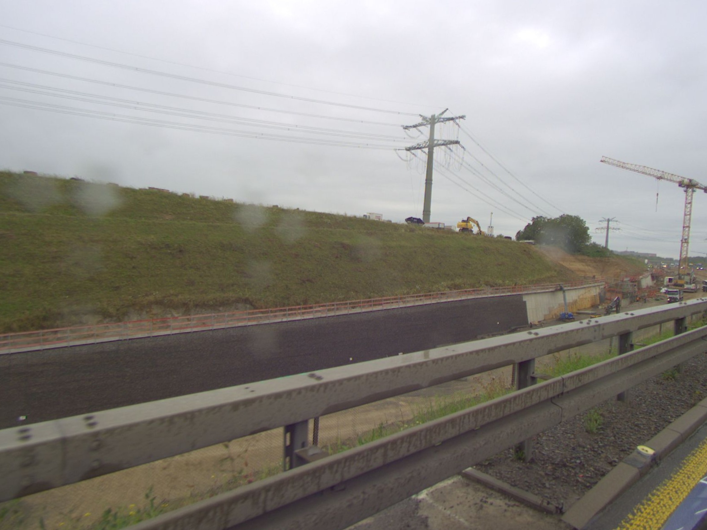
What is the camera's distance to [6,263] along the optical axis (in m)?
40.1

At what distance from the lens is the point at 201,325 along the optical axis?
40.8 m

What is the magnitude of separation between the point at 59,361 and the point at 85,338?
7.67 feet

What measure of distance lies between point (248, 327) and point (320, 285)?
1386 cm

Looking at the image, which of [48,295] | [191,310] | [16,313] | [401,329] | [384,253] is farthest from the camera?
[384,253]

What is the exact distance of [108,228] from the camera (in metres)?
48.9

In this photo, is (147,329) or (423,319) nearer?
(147,329)

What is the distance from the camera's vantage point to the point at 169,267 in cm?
4763

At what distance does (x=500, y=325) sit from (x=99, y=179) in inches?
2435

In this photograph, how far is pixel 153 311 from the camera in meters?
42.4

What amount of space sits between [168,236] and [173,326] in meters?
13.1

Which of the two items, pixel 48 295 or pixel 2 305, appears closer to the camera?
pixel 2 305

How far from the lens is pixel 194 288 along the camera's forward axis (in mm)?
46387

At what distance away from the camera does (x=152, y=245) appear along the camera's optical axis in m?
49.2

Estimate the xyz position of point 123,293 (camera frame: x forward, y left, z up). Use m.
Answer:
(42.00, 21.48, -2.59)

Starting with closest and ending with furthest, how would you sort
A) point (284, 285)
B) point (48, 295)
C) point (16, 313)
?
point (16, 313) → point (48, 295) → point (284, 285)

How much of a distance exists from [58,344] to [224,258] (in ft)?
68.2

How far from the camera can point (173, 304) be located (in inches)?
1716

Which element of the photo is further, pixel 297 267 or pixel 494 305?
pixel 494 305

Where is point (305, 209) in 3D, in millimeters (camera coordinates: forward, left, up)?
(76359, 8178, 9142)

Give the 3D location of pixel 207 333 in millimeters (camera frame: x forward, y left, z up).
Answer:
(41227, 13325, -6080)

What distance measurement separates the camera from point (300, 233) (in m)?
64.8

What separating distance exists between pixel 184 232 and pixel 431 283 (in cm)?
3570
